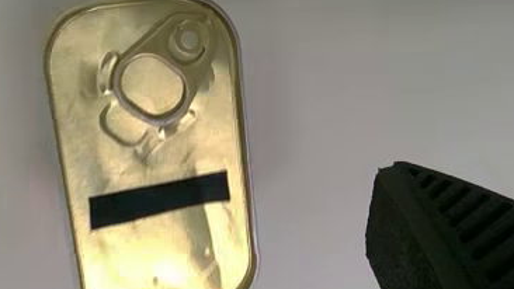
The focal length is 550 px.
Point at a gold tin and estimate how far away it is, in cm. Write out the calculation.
Location: (142, 68)
Opposite edges: (63, 174), (247, 148)
Span in pixels = √((247 − 63)² + (174 − 148)²) = 186 px
Real span ≈ 4.9 cm
Distance from the camera = focal length × real span ÷ span in pixels = 550 × 4.9 ÷ 186 = 14.5 cm
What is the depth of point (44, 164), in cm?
18.8
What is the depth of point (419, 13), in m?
0.211
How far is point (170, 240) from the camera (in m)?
0.149
